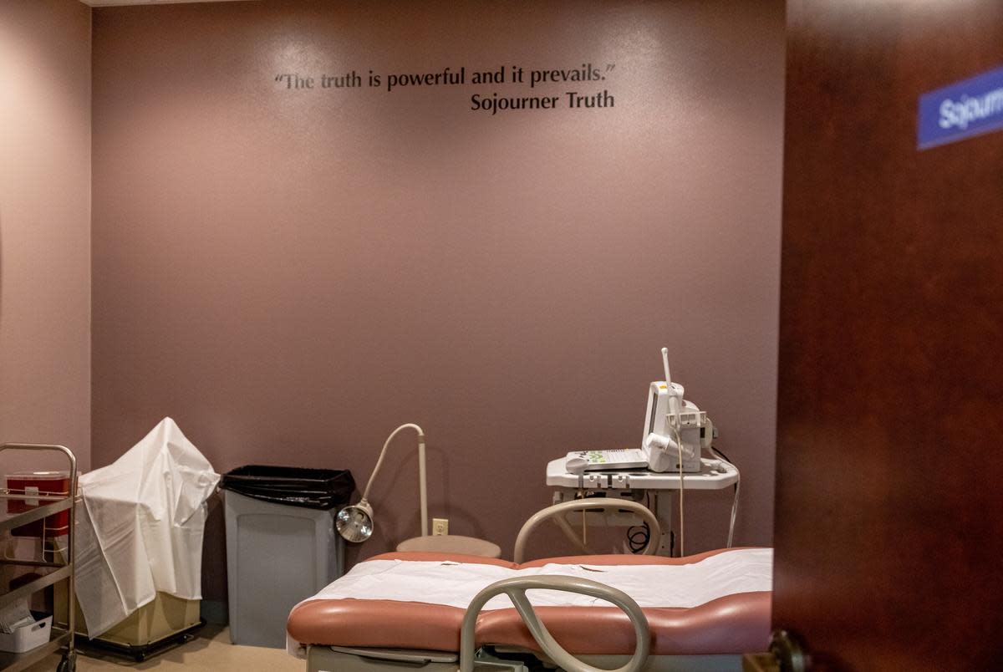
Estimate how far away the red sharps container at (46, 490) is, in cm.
297.1
